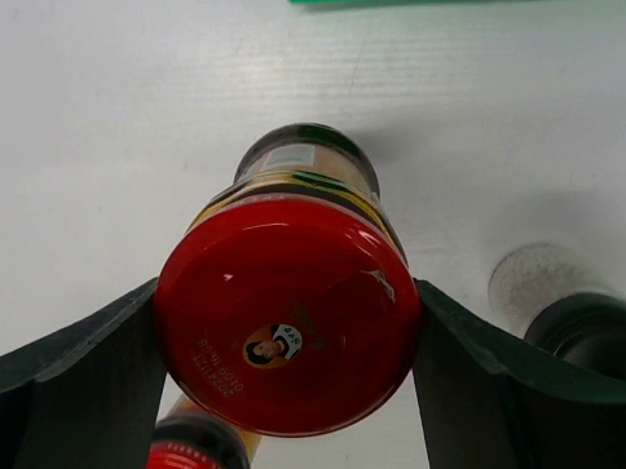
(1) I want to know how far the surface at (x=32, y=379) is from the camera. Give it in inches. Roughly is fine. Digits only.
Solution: 3
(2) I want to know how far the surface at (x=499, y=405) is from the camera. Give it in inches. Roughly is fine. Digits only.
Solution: 3
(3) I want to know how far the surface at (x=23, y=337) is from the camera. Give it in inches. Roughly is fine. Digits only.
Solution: 16
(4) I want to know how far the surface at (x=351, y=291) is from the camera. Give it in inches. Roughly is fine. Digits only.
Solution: 4
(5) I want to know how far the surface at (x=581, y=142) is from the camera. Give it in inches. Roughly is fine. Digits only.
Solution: 12
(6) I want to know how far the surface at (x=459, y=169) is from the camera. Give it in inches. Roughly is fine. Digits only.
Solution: 13
